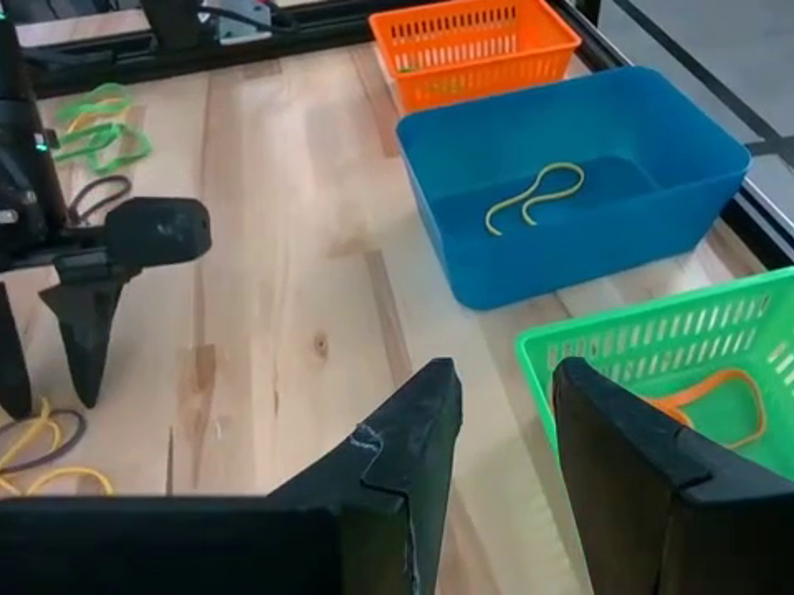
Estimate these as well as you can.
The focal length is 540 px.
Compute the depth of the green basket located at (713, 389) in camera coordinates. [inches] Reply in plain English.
Along the camera's viewing axis, the green basket located at (713, 389) is 10.9 in out.
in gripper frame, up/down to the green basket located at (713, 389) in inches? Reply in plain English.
The up/down offset of the green basket located at (713, 389) from the tool axis, in the end effector's frame, is 3.5 in down.
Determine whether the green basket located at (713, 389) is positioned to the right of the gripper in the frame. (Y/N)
Y.
